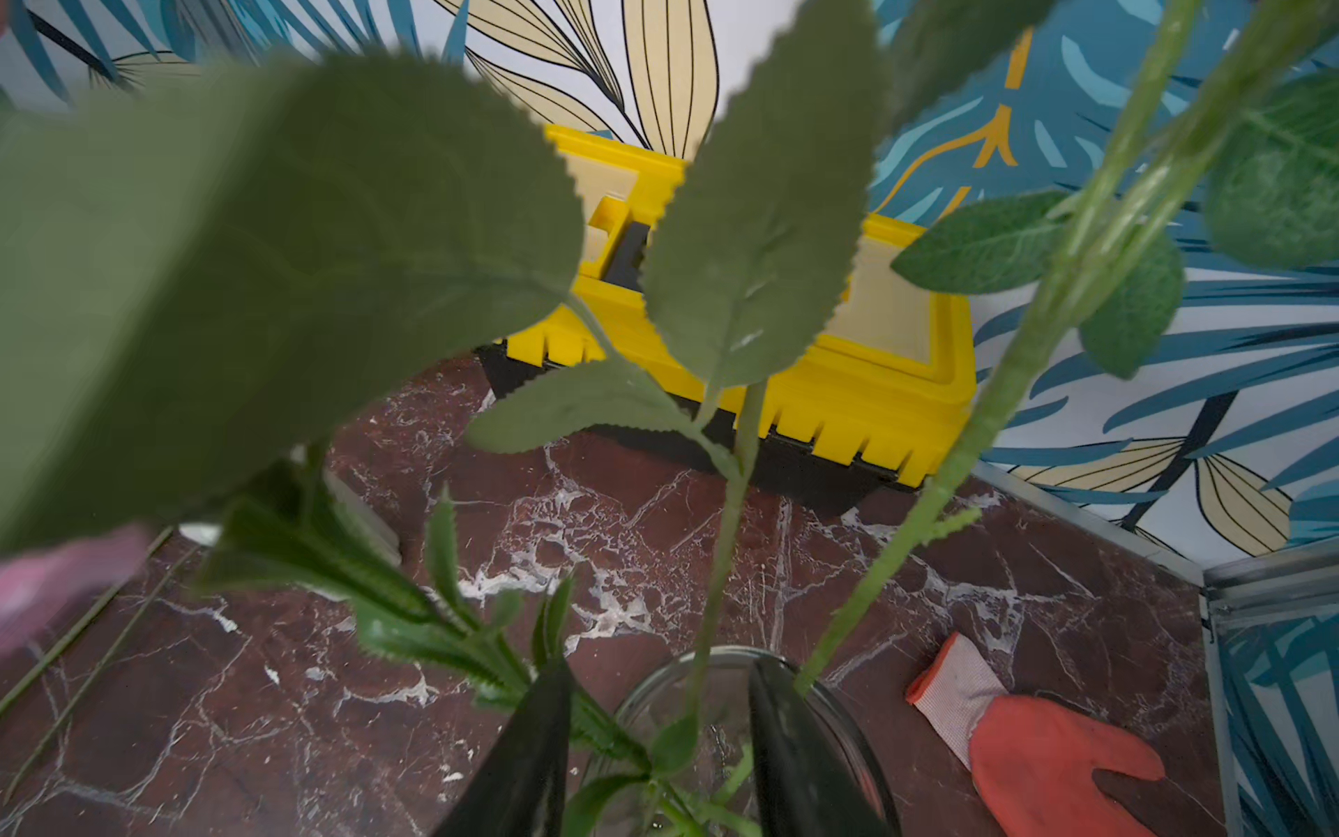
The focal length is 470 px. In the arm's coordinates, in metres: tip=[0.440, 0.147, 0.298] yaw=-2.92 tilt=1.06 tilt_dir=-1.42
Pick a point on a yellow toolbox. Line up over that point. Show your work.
Yellow toolbox: at (869, 404)
Where the gripper would land: (633, 707)
Offset right in the picture: about 0.137 m
Offset up in the picture: about 0.149 m
Picture right, in the arm's axes = (cos(yaw), sin(yaw)) = (cos(-2.92), sin(-2.92)) = (-0.976, -0.220)
Picture up, in the arm's axes = (-sin(yaw), cos(yaw)) = (0.220, -0.976)
Move = offset right * picture right + offset up * picture up = 0.137 * (-0.976, -0.220) + 0.149 * (0.220, -0.976) = (-0.101, -0.176) m
New position = tip + move = (0.440, 0.147) + (-0.101, -0.176) = (0.339, -0.029) m
Distance to move = sqrt((-0.101)^2 + (-0.176)^2) = 0.203 m
Lined up before the move (within 0.02 m)? 0.203 >= 0.02, so no
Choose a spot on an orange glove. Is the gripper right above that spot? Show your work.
Orange glove: at (1051, 753)
Where the gripper would land: (633, 707)
Offset right in the picture: about 0.319 m
Offset up in the picture: about -0.009 m
Picture right, in the arm's axes = (cos(yaw), sin(yaw)) = (cos(-2.92), sin(-2.92)) = (-0.976, -0.220)
Picture up, in the arm's axes = (-sin(yaw), cos(yaw)) = (0.220, -0.976)
Move = offset right * picture right + offset up * picture up = 0.319 * (-0.976, -0.220) + (-0.009) * (0.220, -0.976) = (-0.313, -0.061) m
New position = tip + move = (0.440, 0.147) + (-0.313, -0.061) = (0.127, 0.086) m
Distance to move = sqrt((-0.313)^2 + (-0.061)^2) = 0.319 m
Lined up (within 0.02 m)? 0.319 >= 0.02, so no
